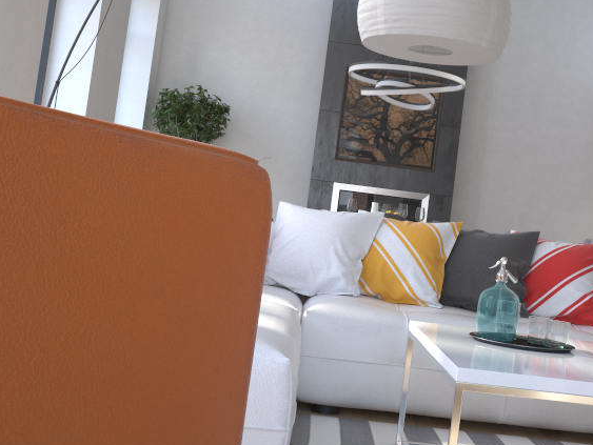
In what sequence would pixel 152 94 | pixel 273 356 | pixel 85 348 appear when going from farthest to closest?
pixel 152 94, pixel 273 356, pixel 85 348

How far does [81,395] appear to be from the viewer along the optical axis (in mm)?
697

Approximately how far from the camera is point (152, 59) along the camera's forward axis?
31.6 feet

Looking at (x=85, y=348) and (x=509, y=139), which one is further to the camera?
(x=509, y=139)

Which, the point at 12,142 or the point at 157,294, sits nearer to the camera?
the point at 12,142

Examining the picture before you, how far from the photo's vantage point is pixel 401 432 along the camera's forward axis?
326cm

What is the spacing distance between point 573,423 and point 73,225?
3315 mm

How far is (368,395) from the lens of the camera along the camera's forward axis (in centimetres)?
366

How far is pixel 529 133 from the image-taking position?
9995 millimetres

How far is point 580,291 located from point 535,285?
21 cm

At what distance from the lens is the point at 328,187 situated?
9715 millimetres

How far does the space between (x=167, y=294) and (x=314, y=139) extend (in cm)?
934

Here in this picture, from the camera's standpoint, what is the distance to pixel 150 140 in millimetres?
760

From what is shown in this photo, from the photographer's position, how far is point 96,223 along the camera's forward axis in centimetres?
70

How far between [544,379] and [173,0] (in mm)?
8567

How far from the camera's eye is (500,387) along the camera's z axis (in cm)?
219

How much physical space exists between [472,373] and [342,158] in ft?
24.8

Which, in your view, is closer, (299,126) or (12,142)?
(12,142)

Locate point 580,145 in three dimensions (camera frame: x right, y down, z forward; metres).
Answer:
(3.12, -0.84, 9.99)

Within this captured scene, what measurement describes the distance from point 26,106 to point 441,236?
381cm

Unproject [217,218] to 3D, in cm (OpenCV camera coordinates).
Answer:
(-7, 0, 81)

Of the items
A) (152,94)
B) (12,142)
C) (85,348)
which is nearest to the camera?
(12,142)

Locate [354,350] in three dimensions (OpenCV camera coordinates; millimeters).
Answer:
(227, 496, 3650)
